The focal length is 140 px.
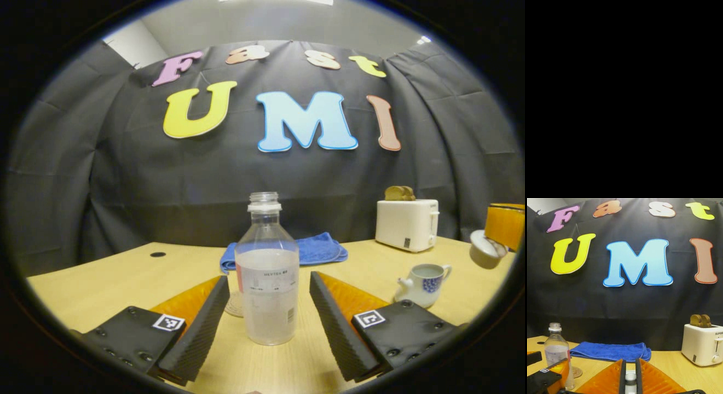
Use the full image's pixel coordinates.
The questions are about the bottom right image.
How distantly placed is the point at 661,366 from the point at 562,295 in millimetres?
641

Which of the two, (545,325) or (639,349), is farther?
(545,325)

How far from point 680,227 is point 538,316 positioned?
3.529 ft

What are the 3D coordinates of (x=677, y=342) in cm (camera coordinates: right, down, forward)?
(26.2, 26.0, 59.1)

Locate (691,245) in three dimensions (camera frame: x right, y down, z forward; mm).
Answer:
(374, -334, 647)

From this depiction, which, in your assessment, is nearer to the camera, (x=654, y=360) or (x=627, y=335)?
(x=654, y=360)

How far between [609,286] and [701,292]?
18.76 inches

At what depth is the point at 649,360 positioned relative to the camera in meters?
0.487

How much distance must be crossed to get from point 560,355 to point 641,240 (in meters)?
0.717

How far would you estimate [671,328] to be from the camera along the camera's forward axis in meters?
0.604

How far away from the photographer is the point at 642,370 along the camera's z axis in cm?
10.8

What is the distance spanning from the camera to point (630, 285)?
0.655m

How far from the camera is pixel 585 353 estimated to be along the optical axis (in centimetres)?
49.2

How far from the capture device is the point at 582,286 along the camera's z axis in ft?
2.256

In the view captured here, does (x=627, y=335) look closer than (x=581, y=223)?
Yes

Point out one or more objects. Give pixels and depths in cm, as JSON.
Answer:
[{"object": "lid", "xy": [630, 386], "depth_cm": 8.5}]

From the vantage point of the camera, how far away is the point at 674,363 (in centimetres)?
43.8

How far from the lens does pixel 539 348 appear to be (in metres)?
0.531
